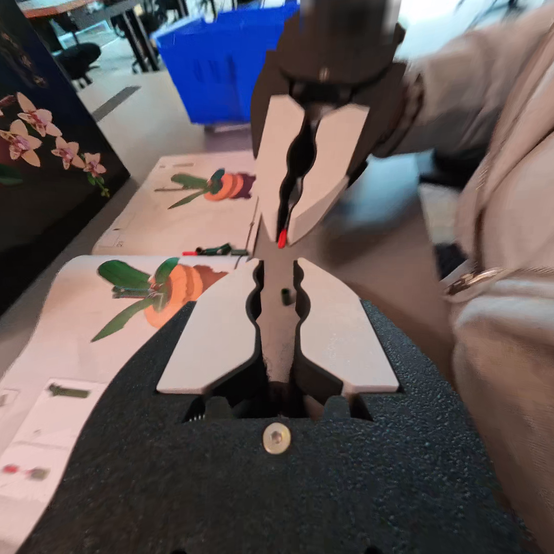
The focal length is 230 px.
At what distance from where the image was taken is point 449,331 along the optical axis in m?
0.167

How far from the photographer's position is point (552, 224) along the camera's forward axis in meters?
0.121

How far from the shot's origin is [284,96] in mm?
148

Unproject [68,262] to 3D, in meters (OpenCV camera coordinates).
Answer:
(-0.211, -0.015, 0.236)

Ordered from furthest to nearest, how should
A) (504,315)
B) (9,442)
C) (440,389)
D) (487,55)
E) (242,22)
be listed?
1. (242,22)
2. (487,55)
3. (9,442)
4. (504,315)
5. (440,389)

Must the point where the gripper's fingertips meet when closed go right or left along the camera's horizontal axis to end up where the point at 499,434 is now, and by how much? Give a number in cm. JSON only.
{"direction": "right", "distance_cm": 11.6}

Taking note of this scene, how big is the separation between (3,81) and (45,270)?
0.547 ft

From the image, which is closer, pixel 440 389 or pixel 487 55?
pixel 440 389

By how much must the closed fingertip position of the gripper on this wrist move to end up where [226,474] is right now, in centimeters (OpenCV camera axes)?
(-1.0, 4.7, -10.0)

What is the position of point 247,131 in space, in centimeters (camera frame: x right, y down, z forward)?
(-4.7, -23.3, 37.1)

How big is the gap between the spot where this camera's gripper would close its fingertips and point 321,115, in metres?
0.110

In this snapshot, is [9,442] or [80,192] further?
[80,192]

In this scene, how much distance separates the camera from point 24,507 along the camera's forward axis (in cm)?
13.4

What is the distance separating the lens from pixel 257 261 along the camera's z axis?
0.402 ft

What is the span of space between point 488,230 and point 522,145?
0.052 metres

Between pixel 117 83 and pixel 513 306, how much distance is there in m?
0.871

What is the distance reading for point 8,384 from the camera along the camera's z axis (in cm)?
17.7

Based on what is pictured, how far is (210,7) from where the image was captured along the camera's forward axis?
3.697 meters

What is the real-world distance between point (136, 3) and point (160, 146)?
2889 millimetres

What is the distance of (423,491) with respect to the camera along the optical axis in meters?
0.042

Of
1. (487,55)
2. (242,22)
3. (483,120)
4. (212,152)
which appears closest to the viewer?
(487,55)

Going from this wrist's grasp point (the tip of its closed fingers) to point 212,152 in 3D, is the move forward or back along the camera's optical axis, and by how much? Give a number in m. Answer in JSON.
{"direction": "forward", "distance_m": 0.201}

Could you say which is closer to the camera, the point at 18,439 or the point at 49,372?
the point at 18,439

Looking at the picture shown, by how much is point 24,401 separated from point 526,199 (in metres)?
0.352

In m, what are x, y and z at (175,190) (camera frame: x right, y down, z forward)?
(-0.132, -0.112, 0.300)

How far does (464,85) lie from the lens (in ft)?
0.602

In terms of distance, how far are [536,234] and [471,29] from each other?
0.652ft
